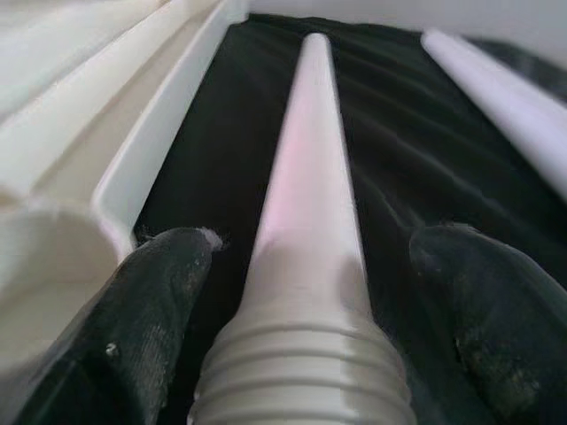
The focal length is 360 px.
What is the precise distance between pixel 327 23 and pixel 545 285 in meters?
0.480

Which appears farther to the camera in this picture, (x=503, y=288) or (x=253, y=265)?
(x=253, y=265)

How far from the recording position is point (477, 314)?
7.0 centimetres

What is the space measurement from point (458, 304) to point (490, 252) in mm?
13

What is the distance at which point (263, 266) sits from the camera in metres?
0.114

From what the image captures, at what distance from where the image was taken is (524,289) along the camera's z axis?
6.6cm

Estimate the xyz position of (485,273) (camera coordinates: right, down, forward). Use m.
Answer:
(0.042, 0.014, 0.073)

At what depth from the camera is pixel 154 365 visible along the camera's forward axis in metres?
0.064

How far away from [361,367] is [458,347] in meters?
0.021

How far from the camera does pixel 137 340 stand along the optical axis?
0.061m

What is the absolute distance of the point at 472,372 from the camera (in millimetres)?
69

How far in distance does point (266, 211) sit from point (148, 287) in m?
0.077

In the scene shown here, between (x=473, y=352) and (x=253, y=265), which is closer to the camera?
(x=473, y=352)

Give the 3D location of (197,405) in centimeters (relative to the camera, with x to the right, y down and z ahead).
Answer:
(-1.7, 4.0, 7.2)

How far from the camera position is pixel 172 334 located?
70mm

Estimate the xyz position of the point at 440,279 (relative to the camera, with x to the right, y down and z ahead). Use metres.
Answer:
(0.037, 0.017, 0.082)

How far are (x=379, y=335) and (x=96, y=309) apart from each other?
59 mm

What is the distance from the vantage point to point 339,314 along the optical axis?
79 millimetres

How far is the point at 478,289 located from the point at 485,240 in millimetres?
16

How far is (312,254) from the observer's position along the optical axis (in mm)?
114

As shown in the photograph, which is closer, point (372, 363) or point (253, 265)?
point (372, 363)
